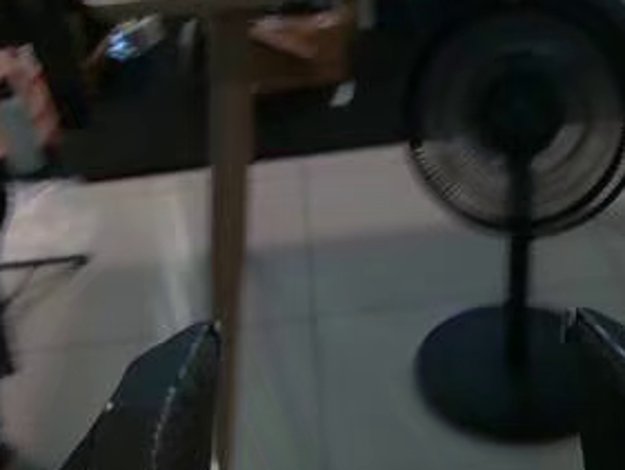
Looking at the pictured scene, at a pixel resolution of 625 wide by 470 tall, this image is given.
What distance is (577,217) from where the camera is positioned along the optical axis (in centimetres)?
114.4

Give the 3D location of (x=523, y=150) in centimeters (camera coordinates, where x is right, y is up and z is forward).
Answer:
(26.5, 10.5, 114.4)

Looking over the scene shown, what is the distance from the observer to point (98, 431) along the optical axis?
8.7 centimetres

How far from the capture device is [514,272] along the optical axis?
1.243 m

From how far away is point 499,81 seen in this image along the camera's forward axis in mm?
1131

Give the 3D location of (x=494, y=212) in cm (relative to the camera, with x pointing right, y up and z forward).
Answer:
(22.9, 2.7, 114.4)

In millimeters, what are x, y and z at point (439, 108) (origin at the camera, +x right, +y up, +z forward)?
(158, 156, 1136)

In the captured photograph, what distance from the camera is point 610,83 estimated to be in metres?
1.132

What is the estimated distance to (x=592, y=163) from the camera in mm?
1149

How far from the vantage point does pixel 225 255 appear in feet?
3.569

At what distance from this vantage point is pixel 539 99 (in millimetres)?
1133

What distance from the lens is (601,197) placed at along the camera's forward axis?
1139 mm
